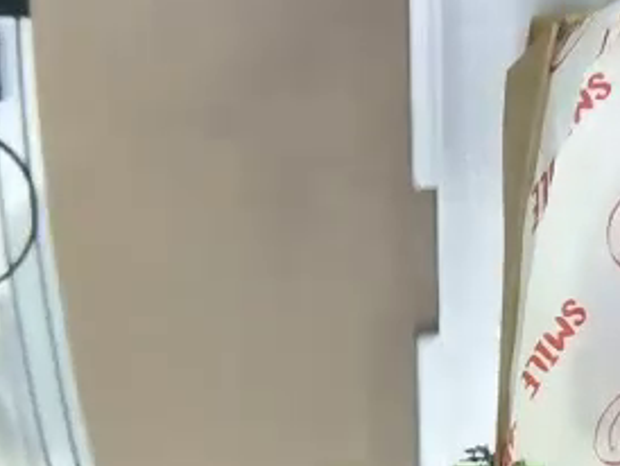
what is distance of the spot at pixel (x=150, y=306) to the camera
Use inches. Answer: Looks like 21.7 inches.
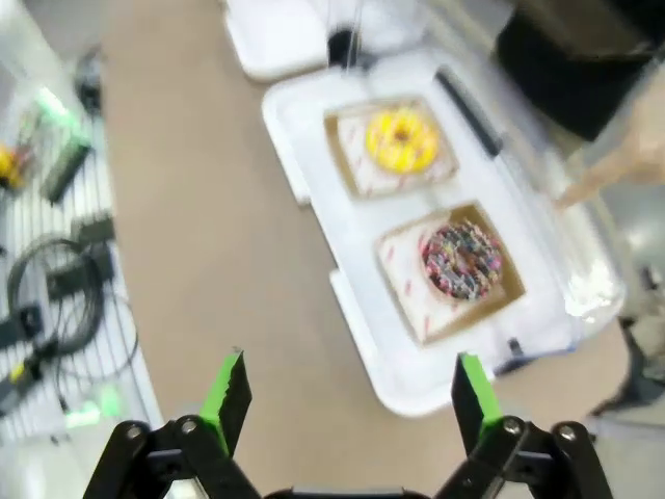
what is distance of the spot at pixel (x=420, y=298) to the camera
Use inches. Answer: Looks like 16.6 inches.
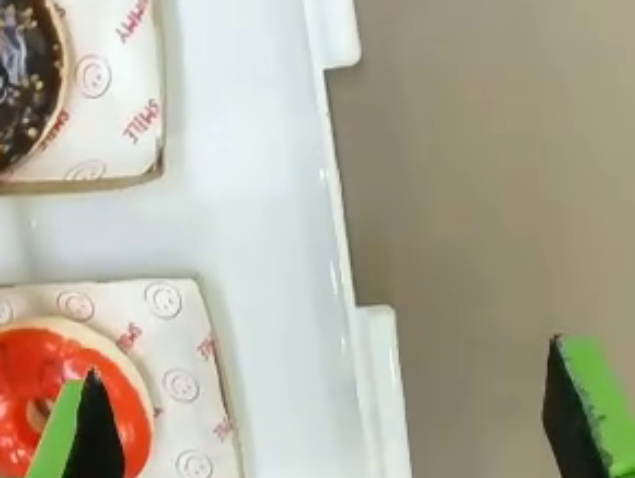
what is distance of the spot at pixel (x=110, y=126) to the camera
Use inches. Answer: Looks like 12.6 inches.
